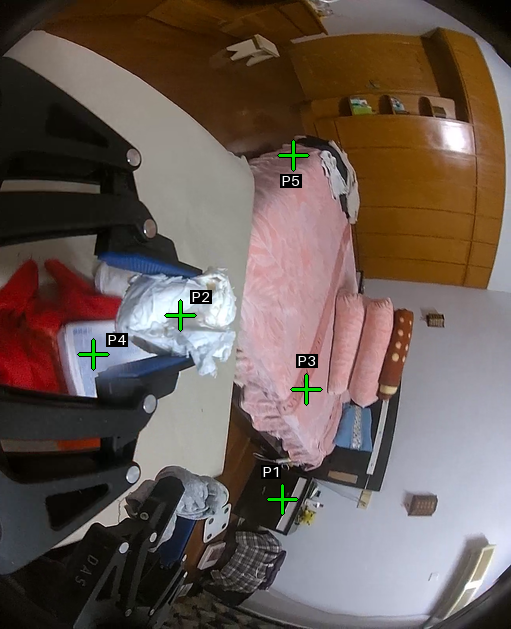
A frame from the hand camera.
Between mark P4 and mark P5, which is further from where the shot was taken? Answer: It would be mark P5.
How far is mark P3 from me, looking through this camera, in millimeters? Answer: 1009 mm or so.
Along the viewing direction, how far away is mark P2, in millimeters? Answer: 106 mm.
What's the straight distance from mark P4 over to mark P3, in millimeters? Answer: 975 mm or so.
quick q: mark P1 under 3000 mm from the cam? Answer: yes
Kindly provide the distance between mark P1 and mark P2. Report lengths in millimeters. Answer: roughly 1873 mm
